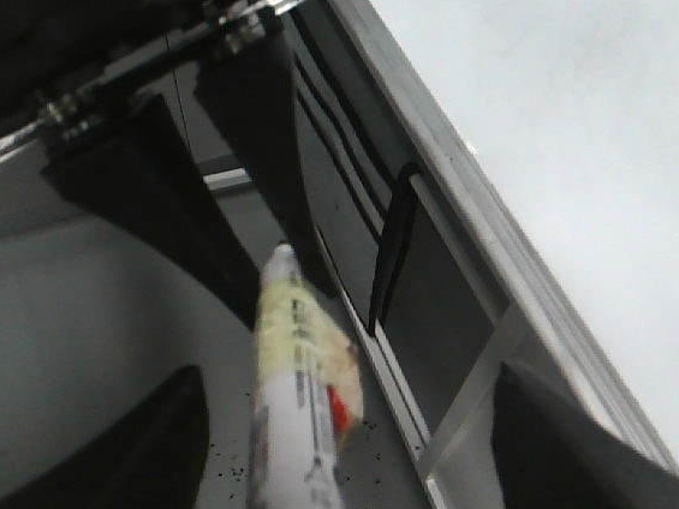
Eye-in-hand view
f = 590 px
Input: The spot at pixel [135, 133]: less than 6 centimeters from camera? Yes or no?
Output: No.
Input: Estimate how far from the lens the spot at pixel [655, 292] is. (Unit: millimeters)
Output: 230 millimeters.
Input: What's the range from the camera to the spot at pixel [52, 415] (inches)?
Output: 41.8 inches.
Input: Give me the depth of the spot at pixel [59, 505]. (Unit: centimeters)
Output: 7.1 centimeters.
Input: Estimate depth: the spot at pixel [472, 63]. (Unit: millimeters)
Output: 309 millimeters.
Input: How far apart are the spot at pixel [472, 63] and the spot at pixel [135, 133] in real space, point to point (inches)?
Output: 8.9 inches.
